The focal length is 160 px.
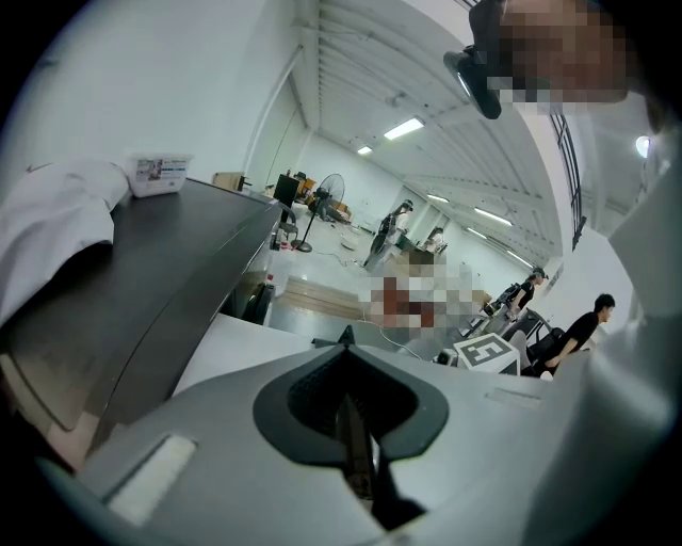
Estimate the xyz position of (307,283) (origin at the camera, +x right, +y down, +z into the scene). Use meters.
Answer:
(-0.418, 0.165, 1.876)

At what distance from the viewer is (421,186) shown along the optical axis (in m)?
4.671

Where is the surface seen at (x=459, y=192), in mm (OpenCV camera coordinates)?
(3225, -2119, 3644)

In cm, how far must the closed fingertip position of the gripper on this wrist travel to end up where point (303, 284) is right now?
176.3

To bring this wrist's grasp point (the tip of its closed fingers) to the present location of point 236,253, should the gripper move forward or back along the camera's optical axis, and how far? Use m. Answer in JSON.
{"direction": "forward", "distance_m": 0.096}

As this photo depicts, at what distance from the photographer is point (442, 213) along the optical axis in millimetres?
4804

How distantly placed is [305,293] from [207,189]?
139.1cm

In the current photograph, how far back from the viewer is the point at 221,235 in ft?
0.737

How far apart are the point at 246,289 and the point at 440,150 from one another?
12.579ft

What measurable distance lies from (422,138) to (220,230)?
11.976ft

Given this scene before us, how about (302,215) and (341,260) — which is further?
(302,215)

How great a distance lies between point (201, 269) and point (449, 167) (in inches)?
173.76

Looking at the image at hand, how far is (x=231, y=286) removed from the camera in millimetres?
158

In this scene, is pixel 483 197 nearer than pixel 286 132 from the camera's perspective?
No

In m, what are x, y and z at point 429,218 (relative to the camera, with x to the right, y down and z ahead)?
(2.951, -1.735, 4.962)

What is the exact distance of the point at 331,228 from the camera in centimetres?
471.2

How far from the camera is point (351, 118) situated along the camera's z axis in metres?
2.813

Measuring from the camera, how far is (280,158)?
313.8 centimetres

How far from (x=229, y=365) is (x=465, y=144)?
3356 mm

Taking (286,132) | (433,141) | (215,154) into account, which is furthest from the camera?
(286,132)

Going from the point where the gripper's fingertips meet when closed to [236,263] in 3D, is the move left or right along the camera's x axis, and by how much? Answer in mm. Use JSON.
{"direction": "left", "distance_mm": 148}

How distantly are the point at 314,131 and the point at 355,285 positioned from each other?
4984 mm

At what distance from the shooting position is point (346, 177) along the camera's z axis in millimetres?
4687

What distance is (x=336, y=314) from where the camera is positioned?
1613 mm

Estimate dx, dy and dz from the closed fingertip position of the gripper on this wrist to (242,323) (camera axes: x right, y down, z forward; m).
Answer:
(-0.134, 0.015, 0.069)

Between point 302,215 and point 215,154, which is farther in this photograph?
point 302,215

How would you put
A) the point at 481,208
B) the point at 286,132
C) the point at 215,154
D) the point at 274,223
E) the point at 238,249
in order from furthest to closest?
the point at 481,208 > the point at 286,132 > the point at 215,154 > the point at 274,223 > the point at 238,249
